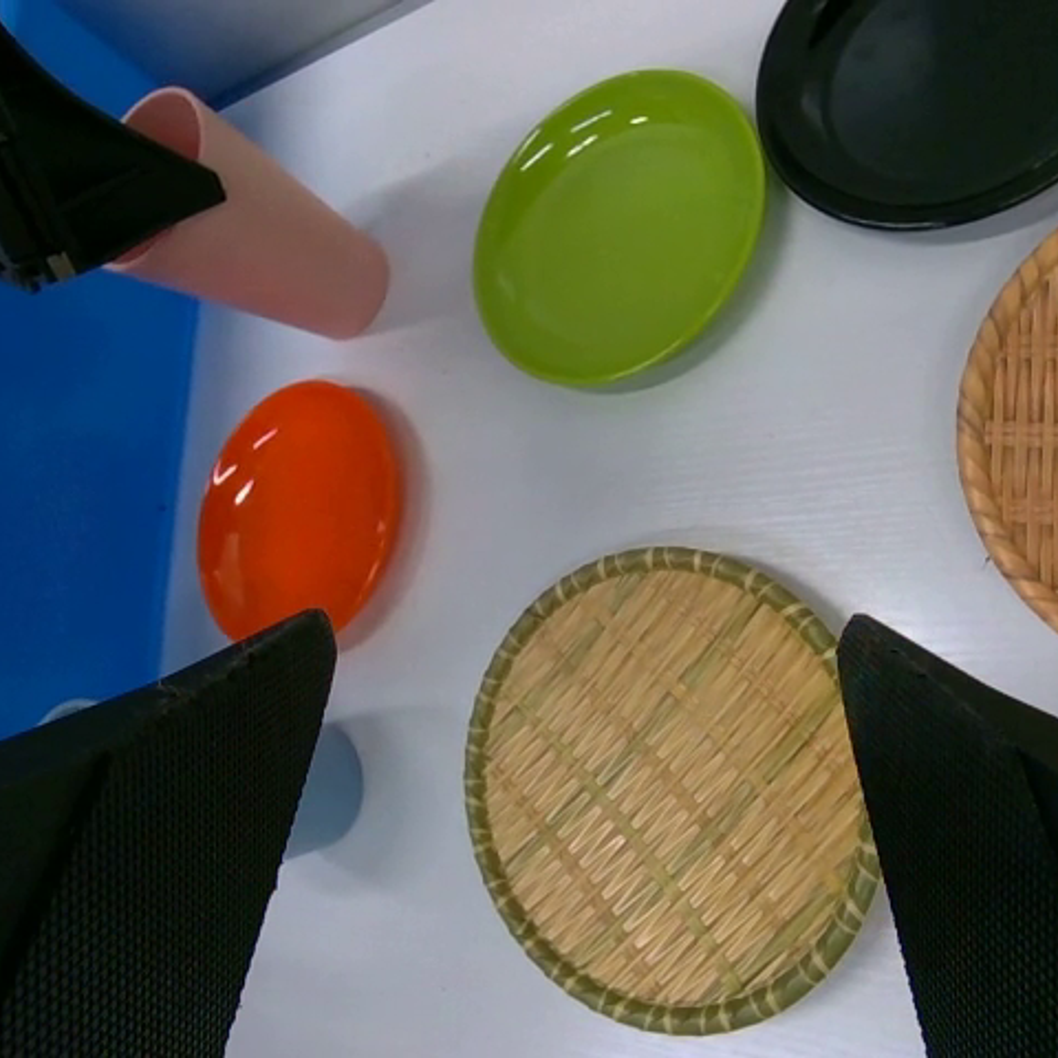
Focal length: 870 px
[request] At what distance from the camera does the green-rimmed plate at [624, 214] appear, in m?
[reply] About 0.399 m.
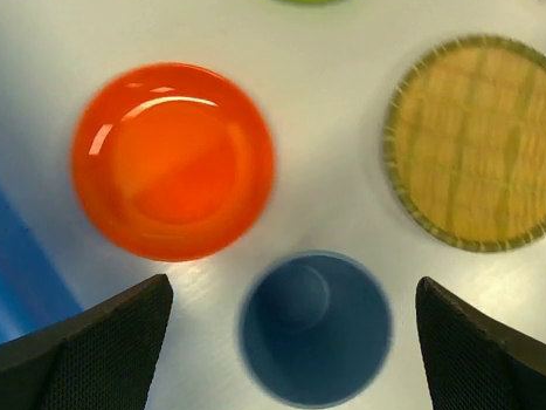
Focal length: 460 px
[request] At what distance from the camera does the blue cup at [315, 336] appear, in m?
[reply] About 0.354 m.
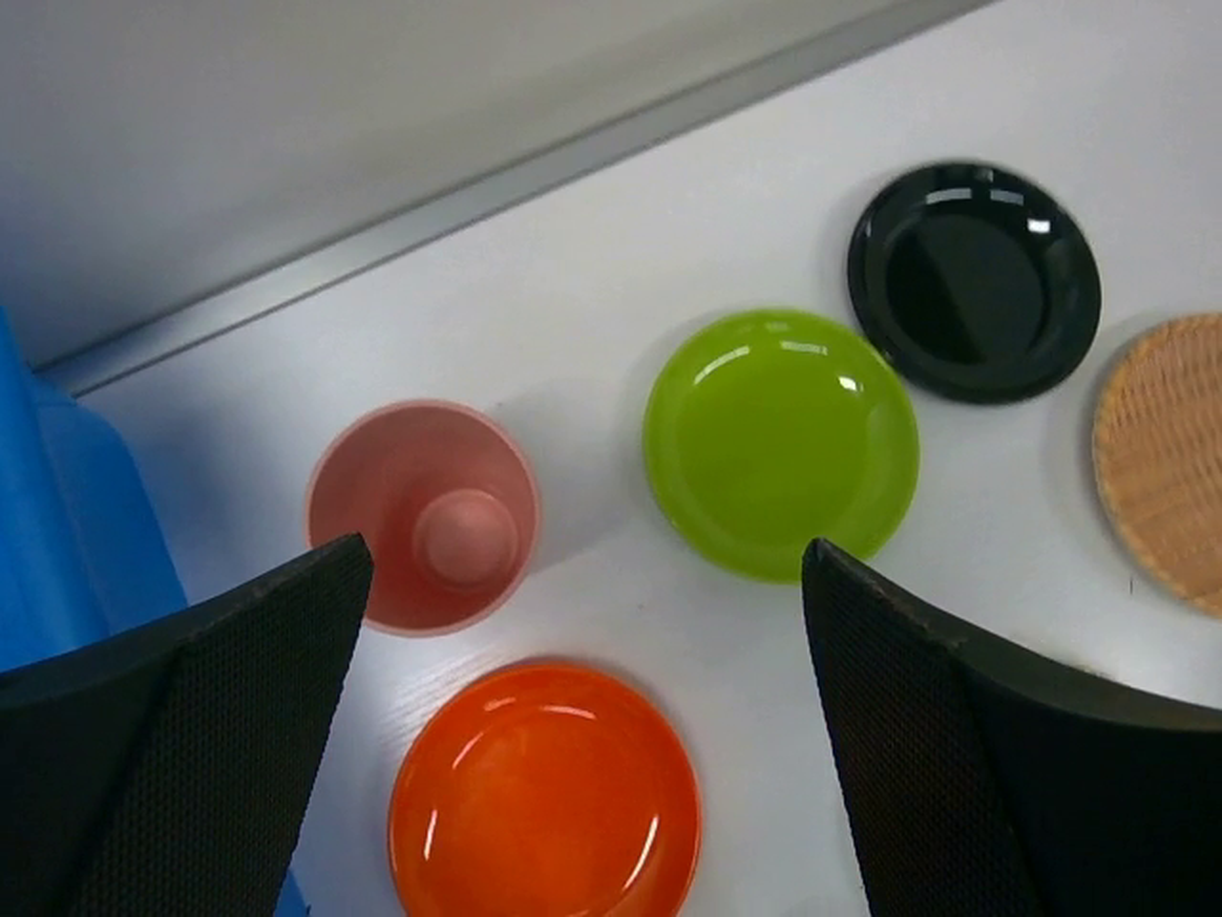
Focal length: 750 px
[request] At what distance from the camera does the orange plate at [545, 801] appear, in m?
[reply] About 0.371 m.
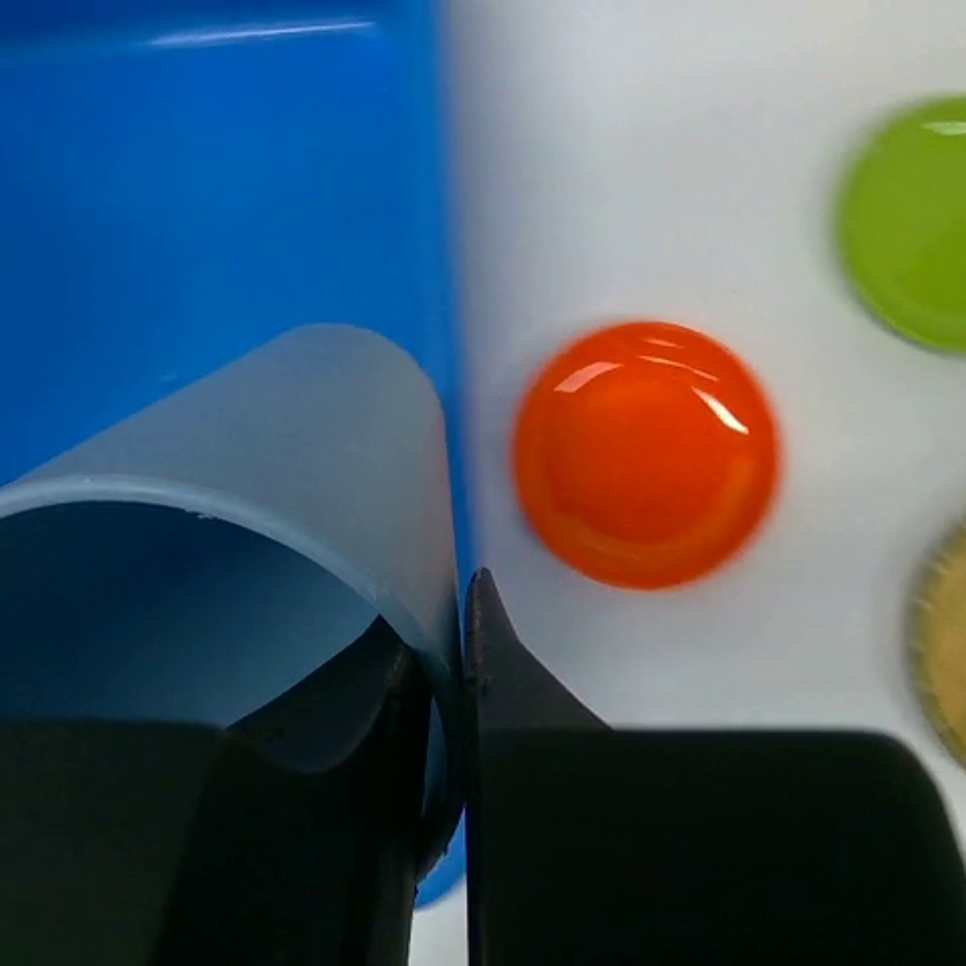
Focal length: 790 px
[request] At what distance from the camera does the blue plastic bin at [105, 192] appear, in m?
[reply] About 0.483 m.
